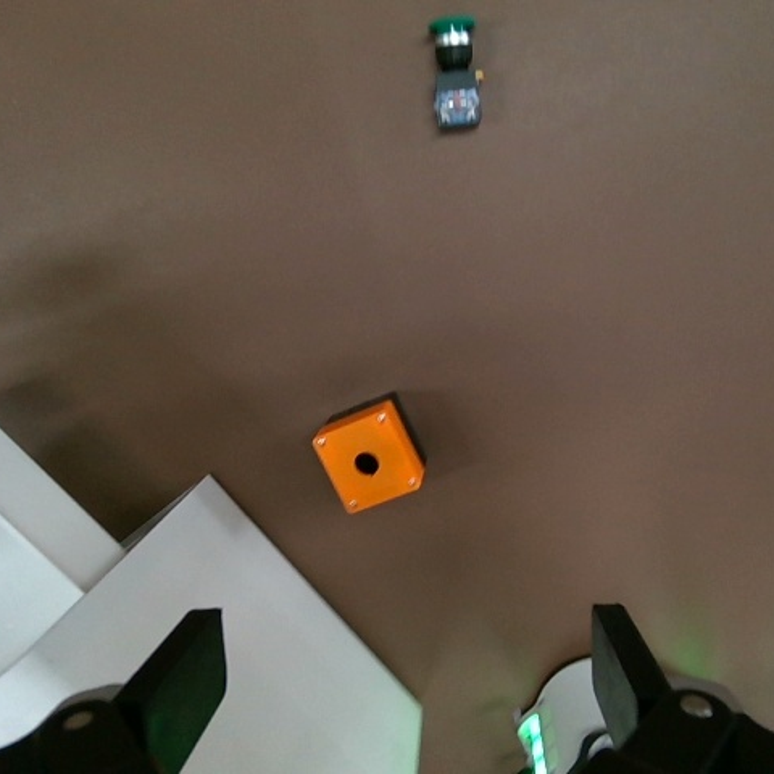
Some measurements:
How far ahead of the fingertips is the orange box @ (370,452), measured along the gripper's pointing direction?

38.5 centimetres more.

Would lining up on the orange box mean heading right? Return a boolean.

False

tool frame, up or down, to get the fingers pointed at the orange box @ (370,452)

The gripper should go down.

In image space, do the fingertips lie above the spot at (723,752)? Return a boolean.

True.

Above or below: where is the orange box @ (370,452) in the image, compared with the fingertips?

In the image, the orange box @ (370,452) is above the fingertips.

